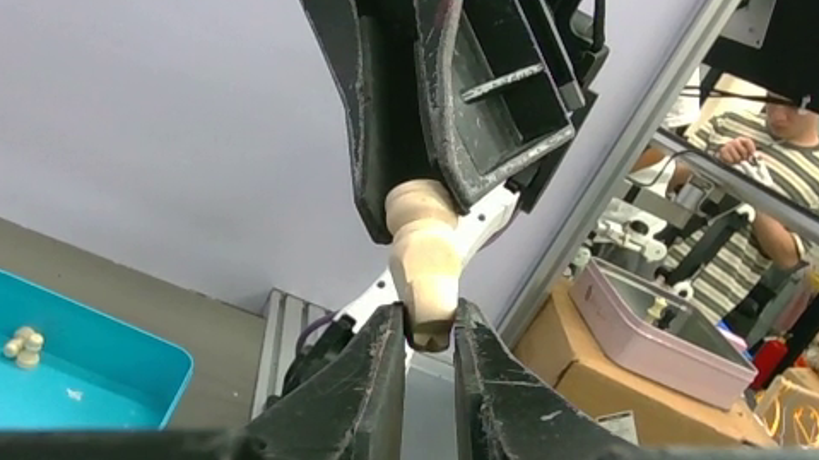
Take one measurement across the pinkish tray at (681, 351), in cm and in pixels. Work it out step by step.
Real size ≈ 23.6 cm
Edge pixels: (571, 292), (752, 382)
Size in the image = √((752 − 571)² + (382 − 292)²) = 202 px
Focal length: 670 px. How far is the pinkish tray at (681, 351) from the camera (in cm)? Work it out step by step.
Distance = focal length × real size ÷ size in the image = 670 × 23.6 ÷ 202 = 78.3 cm
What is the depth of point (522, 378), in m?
0.10
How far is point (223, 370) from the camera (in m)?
0.65
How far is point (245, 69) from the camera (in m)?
0.71
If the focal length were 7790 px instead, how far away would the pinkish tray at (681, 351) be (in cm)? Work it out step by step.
Distance = focal length × real size ÷ size in the image = 7790 × 23.6 ÷ 202 = 910.1 cm
